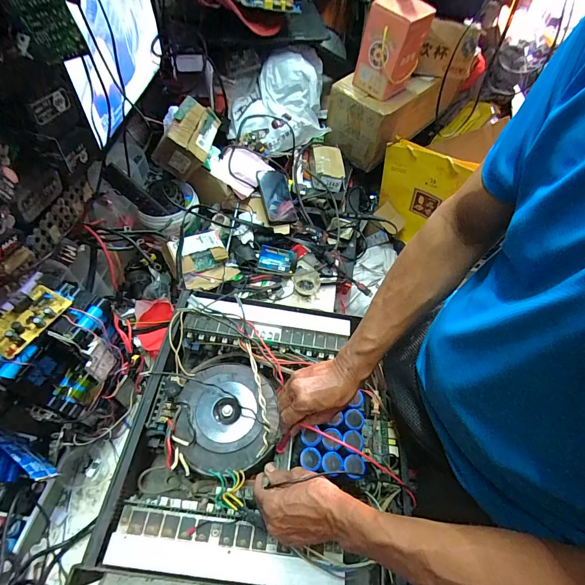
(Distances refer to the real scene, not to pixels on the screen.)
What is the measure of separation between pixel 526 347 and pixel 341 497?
0.954 ft

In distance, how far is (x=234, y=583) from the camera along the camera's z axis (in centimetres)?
43.1

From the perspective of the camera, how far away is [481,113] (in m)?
1.154

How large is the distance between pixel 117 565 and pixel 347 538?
0.297 metres

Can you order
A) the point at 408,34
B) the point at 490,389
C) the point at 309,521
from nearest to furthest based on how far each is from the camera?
the point at 490,389 < the point at 309,521 < the point at 408,34

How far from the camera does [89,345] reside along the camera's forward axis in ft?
1.494

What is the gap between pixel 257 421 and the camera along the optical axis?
0.543m

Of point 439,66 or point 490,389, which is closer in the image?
point 490,389

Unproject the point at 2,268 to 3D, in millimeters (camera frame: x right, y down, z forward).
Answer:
(-447, -37, 521)

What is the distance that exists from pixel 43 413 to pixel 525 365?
23.63 inches

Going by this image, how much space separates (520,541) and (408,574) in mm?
114

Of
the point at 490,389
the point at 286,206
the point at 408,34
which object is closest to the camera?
the point at 490,389

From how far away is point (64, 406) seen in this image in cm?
48.1

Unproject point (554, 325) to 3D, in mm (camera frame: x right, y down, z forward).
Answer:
(187, 24, 241)

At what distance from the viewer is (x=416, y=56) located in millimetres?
857

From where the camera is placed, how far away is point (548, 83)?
28.5cm

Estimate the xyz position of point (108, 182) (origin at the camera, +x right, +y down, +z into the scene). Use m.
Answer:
(-0.391, -0.233, 0.717)

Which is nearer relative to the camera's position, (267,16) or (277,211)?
(267,16)

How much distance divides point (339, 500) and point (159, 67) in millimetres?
1065

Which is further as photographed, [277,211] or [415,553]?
[277,211]

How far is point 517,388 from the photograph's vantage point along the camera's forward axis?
288mm

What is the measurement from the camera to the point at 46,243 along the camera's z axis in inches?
23.36

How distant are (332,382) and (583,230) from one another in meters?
0.346
